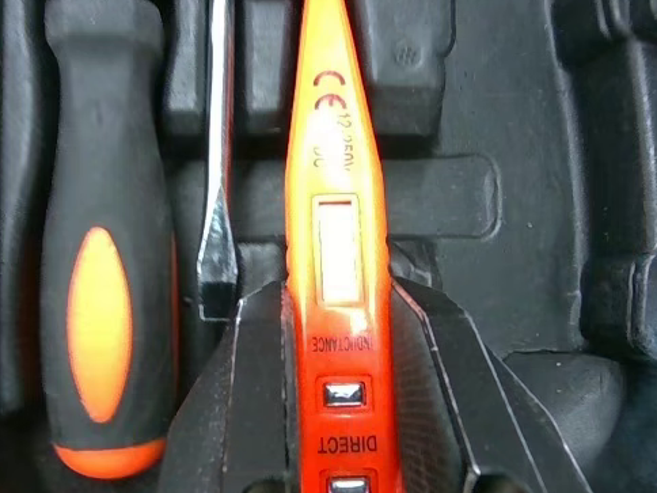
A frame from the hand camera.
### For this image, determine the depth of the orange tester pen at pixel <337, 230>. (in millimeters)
Approximately 93 mm.

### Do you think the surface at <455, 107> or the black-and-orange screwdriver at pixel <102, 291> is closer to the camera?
The black-and-orange screwdriver at pixel <102, 291>.

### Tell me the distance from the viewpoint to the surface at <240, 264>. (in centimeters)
Approximately 10.8 cm.

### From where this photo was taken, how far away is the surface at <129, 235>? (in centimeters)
Approximately 9.8 cm.

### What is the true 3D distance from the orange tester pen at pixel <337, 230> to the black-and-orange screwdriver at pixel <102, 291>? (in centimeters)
Approximately 4.3 cm.

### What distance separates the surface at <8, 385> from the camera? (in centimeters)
Approximately 9.6 cm.

